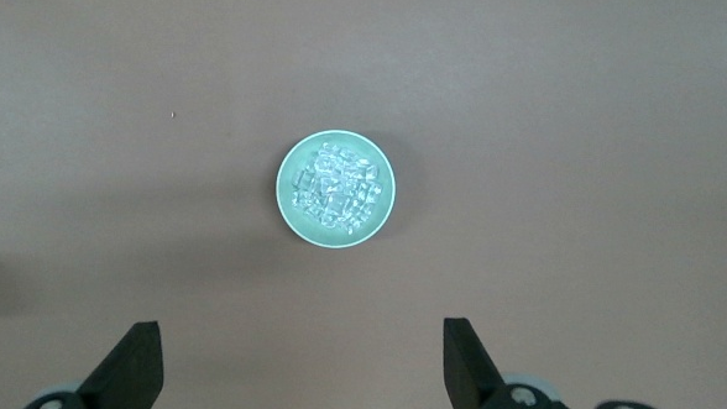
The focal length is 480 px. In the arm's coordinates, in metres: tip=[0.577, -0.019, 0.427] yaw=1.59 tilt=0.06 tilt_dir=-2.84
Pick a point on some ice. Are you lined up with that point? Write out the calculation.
Ice: pixel (334, 184)
Spot straight below the gripper: (328, 185)
Offset right in the picture ≈ 0.007 m
Offset up in the picture ≈ 0.001 m
Picture right, in the arm's axes = (cos(yaw), sin(yaw)) = (cos(1.59), sin(1.59)) = (-0.019, 1.000)
Picture up, in the arm's axes = (-sin(yaw), cos(yaw)) = (-1.000, -0.019)
Move = offset right · picture right + offset up · picture up = 0.007 · (-0.019, 1.000) + 0.001 · (-1.000, -0.019) = (-0.001, 0.007) m
Goal = tip + move = (0.577, -0.019) + (-0.001, 0.007) = (0.576, -0.012) m
Distance to move = √((-0.001)² + 0.007²) = 0.007 m
Lined up (within 0.02 m)? 0.007 < 0.02, so yes
